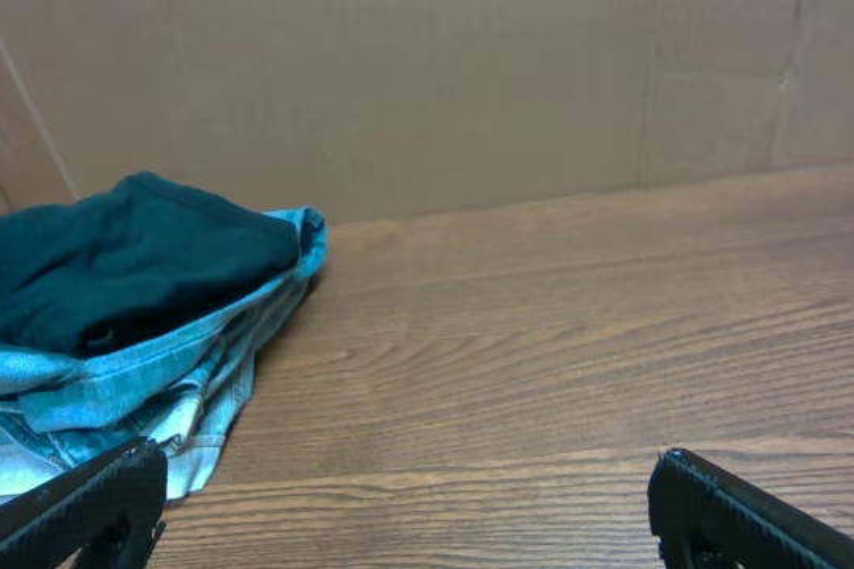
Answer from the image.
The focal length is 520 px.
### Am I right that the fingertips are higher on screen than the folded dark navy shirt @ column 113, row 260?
No.

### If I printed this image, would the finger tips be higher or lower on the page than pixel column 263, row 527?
Higher.

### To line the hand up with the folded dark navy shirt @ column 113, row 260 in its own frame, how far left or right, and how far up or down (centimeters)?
Left: 18.9cm, down: 5.5cm.

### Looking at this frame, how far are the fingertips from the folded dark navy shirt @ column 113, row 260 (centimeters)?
~29.8cm.

